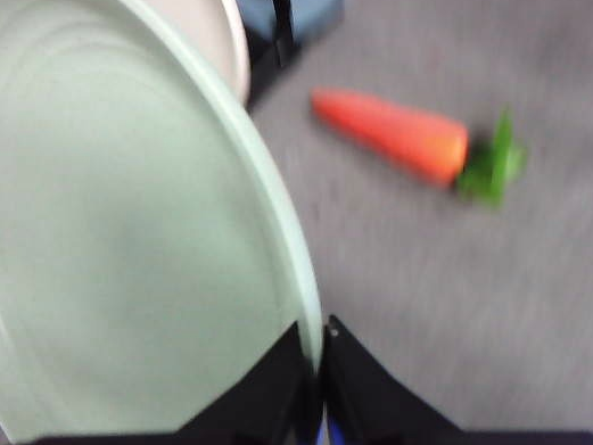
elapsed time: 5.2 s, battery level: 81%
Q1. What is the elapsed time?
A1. The elapsed time is 5.2 s.

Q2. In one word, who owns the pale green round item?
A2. Unknown

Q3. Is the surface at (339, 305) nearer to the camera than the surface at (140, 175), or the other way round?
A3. The surface at (140, 175)

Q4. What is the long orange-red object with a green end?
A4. A toy carrot

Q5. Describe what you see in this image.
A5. A pale green plate or dish fills the left side in front of the gripper, with an orange carrot with a green top lying on a grey surface and parts of other items at the top.

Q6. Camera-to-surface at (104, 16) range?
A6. 14.2 cm

